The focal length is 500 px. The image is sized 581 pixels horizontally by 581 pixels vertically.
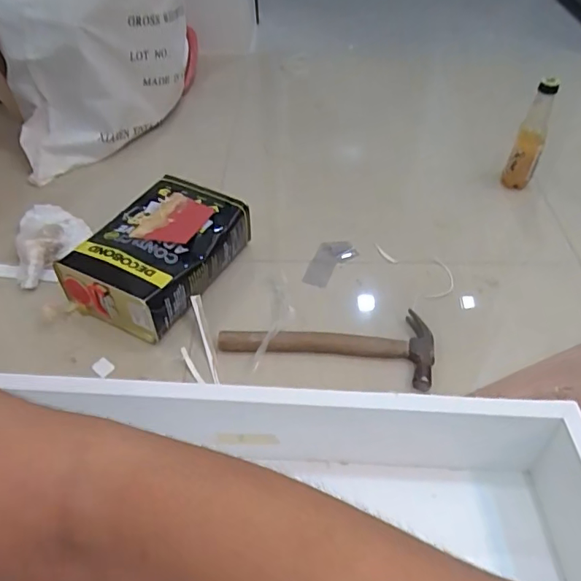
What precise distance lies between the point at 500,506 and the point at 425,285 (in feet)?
1.111

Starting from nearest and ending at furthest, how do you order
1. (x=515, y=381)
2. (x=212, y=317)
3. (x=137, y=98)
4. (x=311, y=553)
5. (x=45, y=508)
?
(x=45, y=508), (x=311, y=553), (x=515, y=381), (x=212, y=317), (x=137, y=98)

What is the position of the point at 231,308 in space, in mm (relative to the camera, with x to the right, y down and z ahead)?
(-89, 27, 759)

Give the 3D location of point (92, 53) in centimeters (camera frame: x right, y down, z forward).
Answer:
(-34.9, -41.7, 88.6)

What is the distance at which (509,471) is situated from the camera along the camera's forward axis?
534 millimetres

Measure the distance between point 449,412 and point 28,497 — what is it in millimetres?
409

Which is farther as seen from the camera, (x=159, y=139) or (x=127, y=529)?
(x=159, y=139)

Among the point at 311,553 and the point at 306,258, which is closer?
the point at 311,553

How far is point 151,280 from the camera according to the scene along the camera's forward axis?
662 mm

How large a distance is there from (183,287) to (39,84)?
0.533 m

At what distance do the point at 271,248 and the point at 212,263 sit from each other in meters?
0.137

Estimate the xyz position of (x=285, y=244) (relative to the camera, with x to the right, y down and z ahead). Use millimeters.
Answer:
(-9, -77, 835)

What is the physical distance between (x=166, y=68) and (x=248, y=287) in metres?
0.532

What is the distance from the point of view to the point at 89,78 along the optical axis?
0.915m

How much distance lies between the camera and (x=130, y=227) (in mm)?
746

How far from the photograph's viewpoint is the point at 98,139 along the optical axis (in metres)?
1.003

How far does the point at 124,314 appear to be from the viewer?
0.679m

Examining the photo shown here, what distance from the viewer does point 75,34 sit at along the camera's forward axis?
0.850 metres

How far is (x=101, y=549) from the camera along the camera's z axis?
165 mm

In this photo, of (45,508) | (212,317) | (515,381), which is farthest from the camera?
(212,317)

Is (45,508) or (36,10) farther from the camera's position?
(36,10)

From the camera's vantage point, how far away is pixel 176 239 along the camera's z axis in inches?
27.97

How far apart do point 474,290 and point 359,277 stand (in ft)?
0.572
